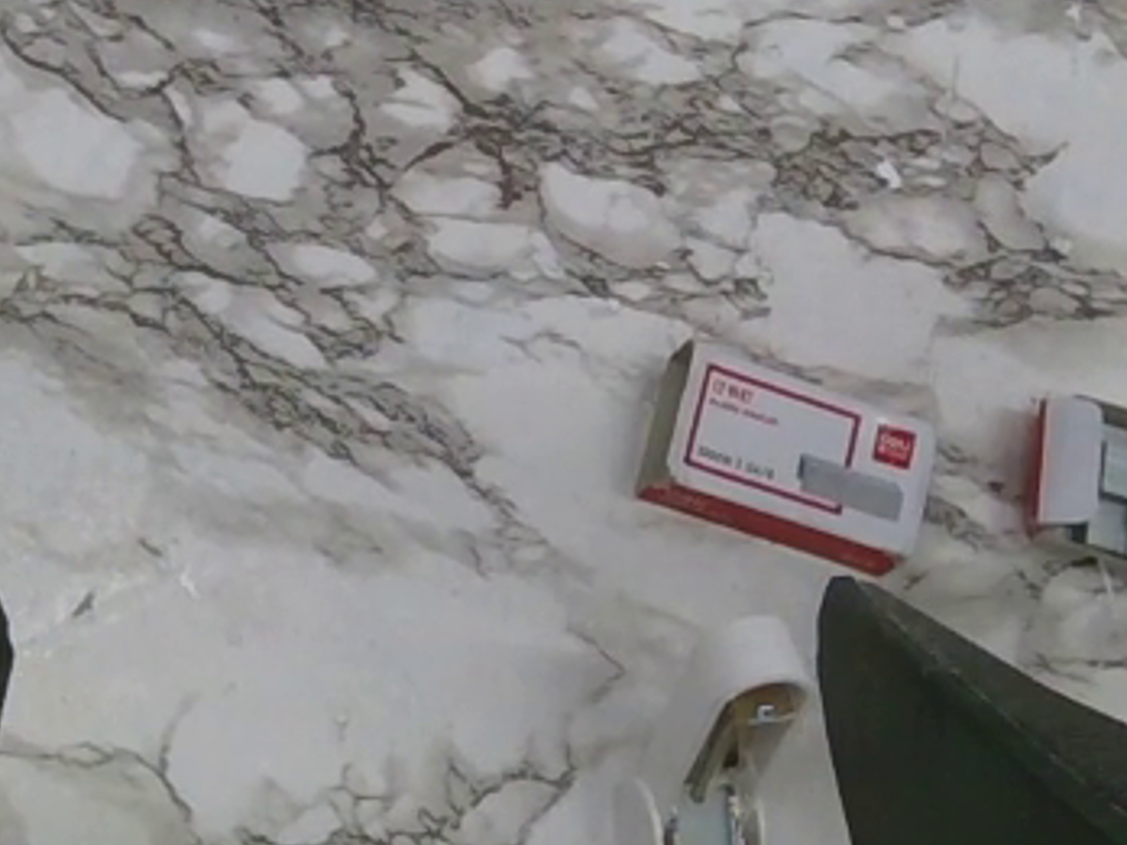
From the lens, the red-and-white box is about 34.5 cm away.
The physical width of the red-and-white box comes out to 3.9 cm.
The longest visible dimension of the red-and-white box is 7.1 cm.
